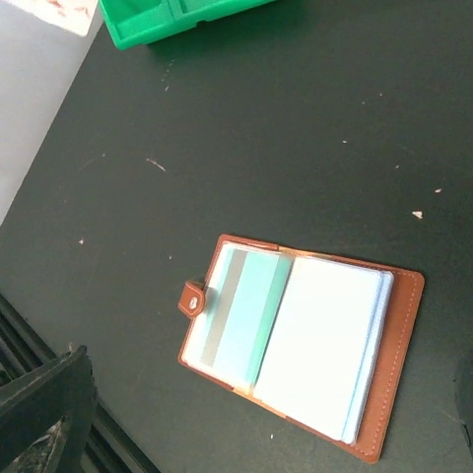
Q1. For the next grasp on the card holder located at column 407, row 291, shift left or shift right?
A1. right

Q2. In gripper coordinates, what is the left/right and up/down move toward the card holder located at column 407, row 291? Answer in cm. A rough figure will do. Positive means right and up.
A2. (8, -5)

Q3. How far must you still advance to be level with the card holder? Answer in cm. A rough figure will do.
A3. 11

